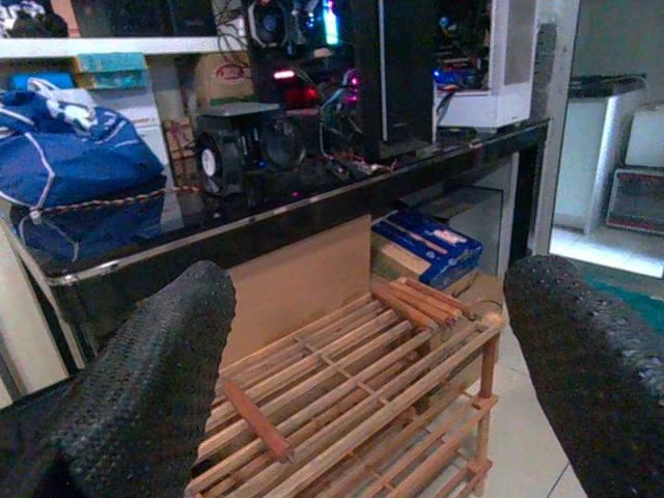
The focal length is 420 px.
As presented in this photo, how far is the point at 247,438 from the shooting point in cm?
58.3

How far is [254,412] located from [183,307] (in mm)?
557

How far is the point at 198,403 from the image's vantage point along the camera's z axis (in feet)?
0.247

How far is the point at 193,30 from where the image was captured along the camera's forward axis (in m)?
1.074

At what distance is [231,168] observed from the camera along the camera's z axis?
2.367 feet

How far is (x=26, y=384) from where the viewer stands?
1.034 m

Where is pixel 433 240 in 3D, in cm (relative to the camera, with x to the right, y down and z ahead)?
(24.0, -1.9, 105.2)

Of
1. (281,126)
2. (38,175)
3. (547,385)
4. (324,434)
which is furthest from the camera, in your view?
(281,126)

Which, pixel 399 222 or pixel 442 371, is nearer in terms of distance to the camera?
pixel 442 371

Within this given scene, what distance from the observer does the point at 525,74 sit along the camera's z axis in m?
1.140

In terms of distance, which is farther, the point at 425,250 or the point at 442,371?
the point at 425,250

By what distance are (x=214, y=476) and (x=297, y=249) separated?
396 millimetres

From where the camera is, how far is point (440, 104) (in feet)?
3.936

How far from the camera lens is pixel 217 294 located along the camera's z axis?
0.289ft

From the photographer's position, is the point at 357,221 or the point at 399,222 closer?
the point at 357,221

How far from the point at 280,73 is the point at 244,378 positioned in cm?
72.9

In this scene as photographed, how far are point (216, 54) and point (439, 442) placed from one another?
1118 mm

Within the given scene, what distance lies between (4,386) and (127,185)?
60.3 cm

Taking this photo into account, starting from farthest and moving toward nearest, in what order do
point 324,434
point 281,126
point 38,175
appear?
point 281,126, point 38,175, point 324,434

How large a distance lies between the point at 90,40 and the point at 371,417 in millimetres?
942

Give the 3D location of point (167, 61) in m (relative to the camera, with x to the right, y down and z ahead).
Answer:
(-0.469, -0.516, 1.165)

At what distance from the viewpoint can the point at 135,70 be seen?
951mm

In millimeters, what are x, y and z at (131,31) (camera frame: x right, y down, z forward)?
(-484, -510, 988)
